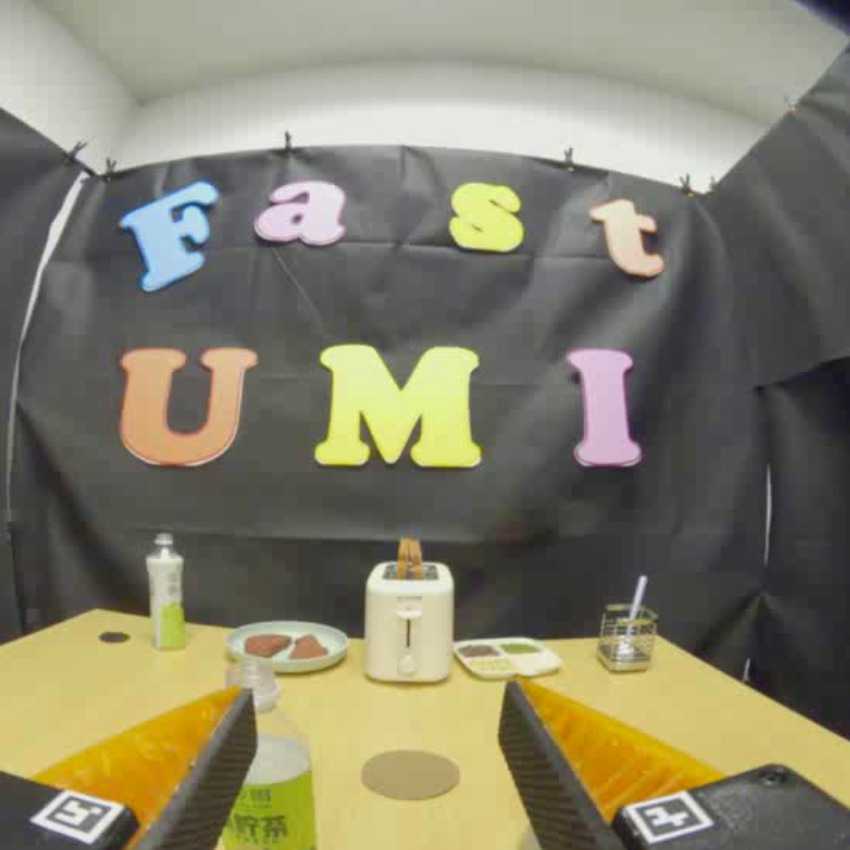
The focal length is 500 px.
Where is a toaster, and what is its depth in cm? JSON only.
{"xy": [410, 623], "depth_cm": 64.6}
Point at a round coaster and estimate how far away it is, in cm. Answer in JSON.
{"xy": [410, 774], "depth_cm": 39.8}
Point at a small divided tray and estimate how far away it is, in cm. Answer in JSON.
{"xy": [511, 657], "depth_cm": 70.4}
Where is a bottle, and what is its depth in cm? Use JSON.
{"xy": [273, 796], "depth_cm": 20.1}
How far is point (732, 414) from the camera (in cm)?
94.0
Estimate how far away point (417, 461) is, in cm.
96.1
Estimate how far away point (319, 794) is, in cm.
35.8
